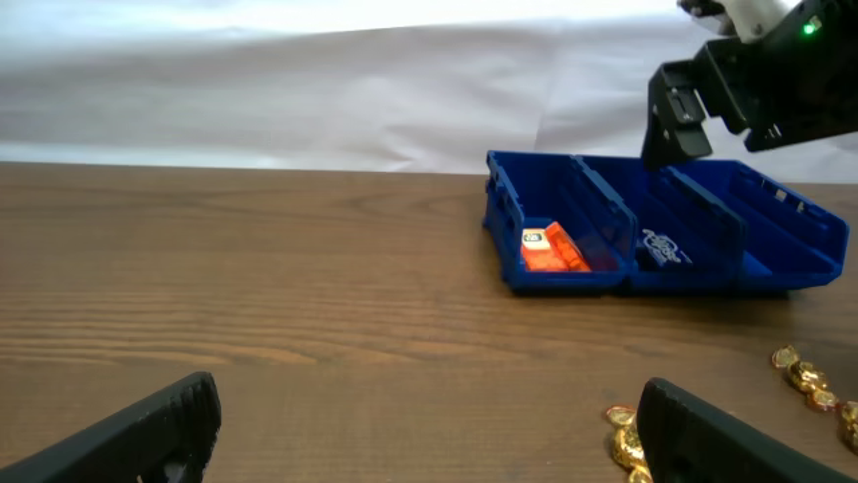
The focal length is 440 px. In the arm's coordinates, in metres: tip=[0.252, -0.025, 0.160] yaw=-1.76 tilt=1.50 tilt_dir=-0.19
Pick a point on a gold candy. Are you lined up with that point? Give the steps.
Gold candy: pixel (784, 356)
Spot straight below the gripper: below the image
Gap right in the image ≈ 0.282 m
Gap up in the image ≈ 0.198 m
Image right, in the arm's axes = (cos(yaw), sin(yaw)) = (cos(-1.76), sin(-1.76)) = (-0.188, -0.982)
Image up, in the arm's axes = (-sin(yaw), cos(yaw)) = (0.982, -0.188)
Move = gap right · image right + gap up · image up = 0.282 · (-0.188, -0.982) + 0.198 · (0.982, -0.188) = (0.141, -0.314) m
New position = tip + move = (0.252, -0.025) + (0.141, -0.314) = (0.393, -0.339) m
Distance to move = √(0.141² + (-0.314)²) = 0.344 m
Lined up (within 0.02 m)? 0.344 ≥ 0.02, so no
